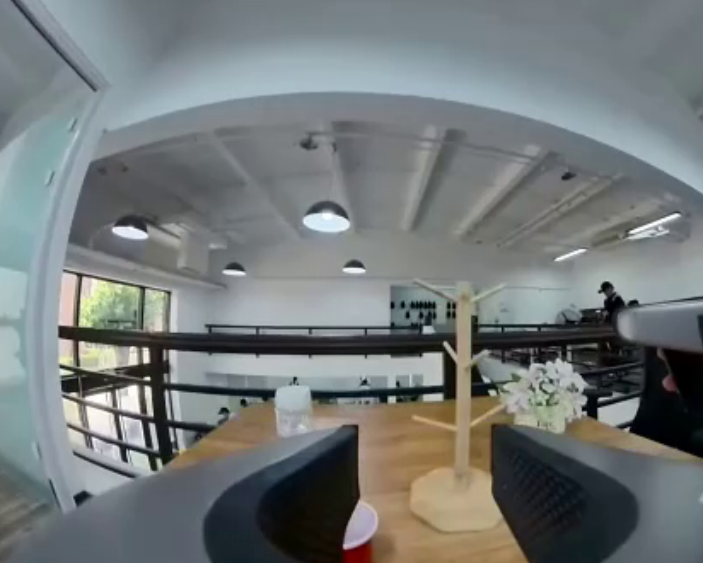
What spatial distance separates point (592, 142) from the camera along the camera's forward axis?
1.010 meters

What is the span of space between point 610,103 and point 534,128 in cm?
87.8

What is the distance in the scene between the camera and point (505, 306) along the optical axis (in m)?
6.263

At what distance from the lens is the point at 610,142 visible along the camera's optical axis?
98.0 centimetres

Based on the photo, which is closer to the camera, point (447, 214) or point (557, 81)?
point (557, 81)

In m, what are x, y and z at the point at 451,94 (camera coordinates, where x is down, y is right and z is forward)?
(-0.969, 0.449, 1.095)

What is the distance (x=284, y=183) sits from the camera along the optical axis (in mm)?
4586

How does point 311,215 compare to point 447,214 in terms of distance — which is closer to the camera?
point 311,215

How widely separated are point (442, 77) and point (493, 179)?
3601mm

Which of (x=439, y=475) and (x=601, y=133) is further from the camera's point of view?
(x=601, y=133)

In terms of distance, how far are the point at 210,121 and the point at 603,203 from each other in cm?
587.4

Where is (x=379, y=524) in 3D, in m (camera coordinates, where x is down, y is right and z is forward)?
(0.322, 0.017, 0.259)

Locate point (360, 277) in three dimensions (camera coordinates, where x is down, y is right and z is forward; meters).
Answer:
(-0.117, 0.236, 6.788)

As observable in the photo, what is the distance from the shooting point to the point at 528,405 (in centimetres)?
43.3

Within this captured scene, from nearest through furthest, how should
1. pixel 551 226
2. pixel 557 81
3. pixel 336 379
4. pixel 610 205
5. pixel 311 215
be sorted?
1. pixel 557 81
2. pixel 311 215
3. pixel 610 205
4. pixel 551 226
5. pixel 336 379

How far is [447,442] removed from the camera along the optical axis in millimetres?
478

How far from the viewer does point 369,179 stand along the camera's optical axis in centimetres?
451.0

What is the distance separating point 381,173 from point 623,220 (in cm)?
527.5

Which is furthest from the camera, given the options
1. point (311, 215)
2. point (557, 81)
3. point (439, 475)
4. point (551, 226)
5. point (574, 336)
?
point (551, 226)

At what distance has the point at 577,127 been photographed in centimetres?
101.3

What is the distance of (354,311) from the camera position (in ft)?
21.889

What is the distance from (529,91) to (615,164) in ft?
2.665

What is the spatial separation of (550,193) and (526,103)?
384.8 cm
